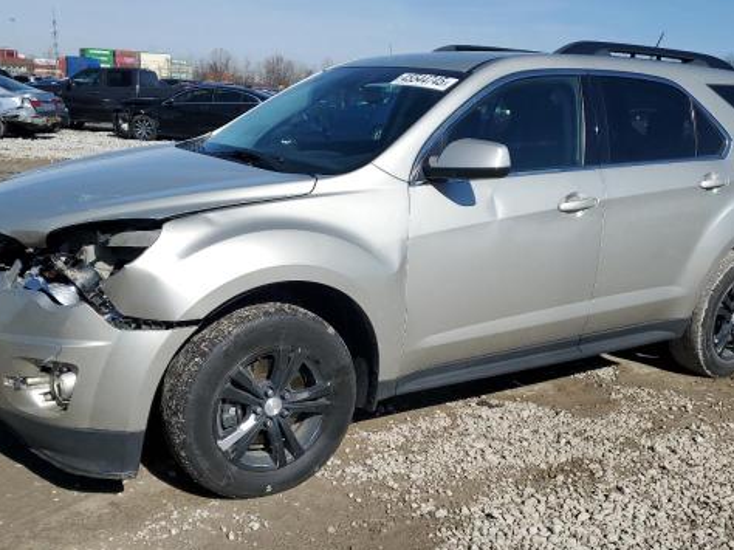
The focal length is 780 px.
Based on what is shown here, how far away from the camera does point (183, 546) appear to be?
9.30ft

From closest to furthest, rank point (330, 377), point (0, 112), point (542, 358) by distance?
point (330, 377) → point (542, 358) → point (0, 112)

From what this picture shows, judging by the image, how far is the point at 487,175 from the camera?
331 cm

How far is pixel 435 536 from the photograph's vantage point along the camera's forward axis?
3013mm

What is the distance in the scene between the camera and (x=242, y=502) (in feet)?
10.4

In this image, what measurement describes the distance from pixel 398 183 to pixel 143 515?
5.58ft

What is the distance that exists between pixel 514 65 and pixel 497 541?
221cm

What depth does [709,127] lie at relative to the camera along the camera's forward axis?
4577 millimetres

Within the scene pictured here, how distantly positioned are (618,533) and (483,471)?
664 mm

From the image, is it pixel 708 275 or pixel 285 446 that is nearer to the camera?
pixel 285 446

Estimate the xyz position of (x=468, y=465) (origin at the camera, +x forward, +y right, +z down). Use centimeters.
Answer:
(360, 47, 88)

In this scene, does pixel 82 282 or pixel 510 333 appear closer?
pixel 82 282

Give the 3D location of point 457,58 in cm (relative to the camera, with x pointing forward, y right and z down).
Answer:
(403, 46, -110)

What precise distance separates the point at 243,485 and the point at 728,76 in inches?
150

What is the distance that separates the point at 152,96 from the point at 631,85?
18573mm

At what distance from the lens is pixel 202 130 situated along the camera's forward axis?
18472 mm

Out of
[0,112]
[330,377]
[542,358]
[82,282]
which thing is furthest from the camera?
[0,112]

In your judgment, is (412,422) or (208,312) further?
(412,422)

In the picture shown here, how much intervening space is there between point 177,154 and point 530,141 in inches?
68.4

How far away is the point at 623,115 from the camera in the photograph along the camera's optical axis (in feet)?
13.8

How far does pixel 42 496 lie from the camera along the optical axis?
3101 millimetres

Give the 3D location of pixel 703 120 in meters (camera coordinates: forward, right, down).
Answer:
(4.57, 1.93, -0.89)

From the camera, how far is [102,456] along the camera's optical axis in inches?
110
